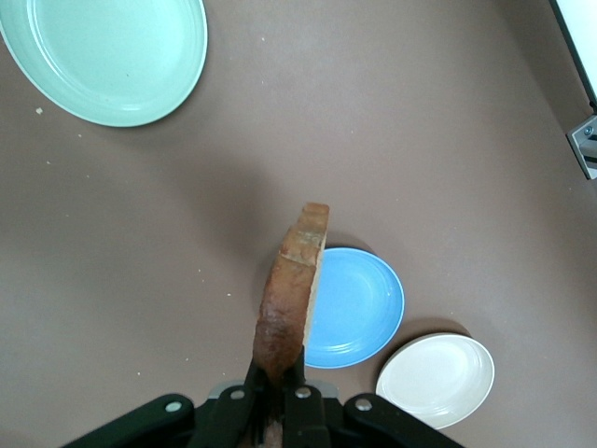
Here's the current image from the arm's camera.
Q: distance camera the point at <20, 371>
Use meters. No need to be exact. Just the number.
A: 0.52
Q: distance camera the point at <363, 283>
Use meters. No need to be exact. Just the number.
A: 0.52
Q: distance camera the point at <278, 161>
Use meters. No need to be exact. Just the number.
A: 0.45
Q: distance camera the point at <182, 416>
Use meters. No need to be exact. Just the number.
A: 0.11
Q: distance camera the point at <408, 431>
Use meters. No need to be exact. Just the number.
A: 0.10
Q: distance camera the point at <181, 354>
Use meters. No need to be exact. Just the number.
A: 0.54
